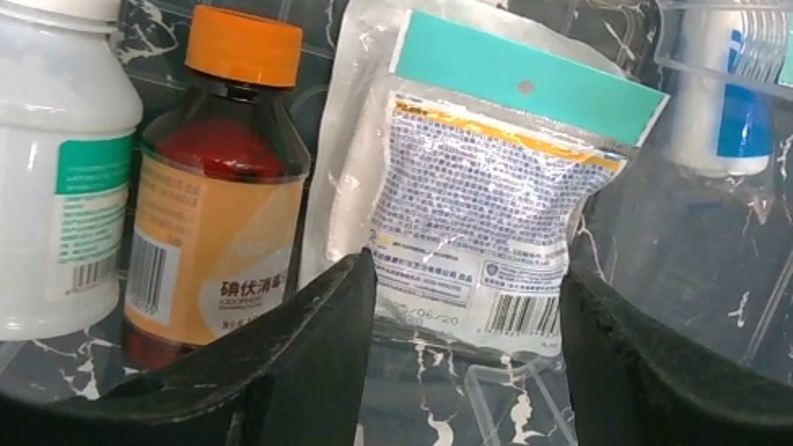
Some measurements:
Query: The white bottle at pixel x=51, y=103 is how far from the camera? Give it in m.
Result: Measured from the camera, the white bottle at pixel x=51, y=103 is 0.151 m away.
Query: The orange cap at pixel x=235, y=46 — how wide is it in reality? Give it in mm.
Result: Side to side, the width of the orange cap at pixel x=235, y=46 is about 17 mm.
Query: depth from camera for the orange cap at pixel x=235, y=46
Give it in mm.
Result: The distance between the lens and the orange cap at pixel x=235, y=46 is 160 mm.
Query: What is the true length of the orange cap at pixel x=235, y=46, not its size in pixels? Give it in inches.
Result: Lengthwise, the orange cap at pixel x=235, y=46 comes in at around 1.1 in.
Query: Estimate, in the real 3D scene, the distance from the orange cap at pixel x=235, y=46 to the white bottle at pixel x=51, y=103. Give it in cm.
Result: From the orange cap at pixel x=235, y=46 to the white bottle at pixel x=51, y=103 it is 4.5 cm.
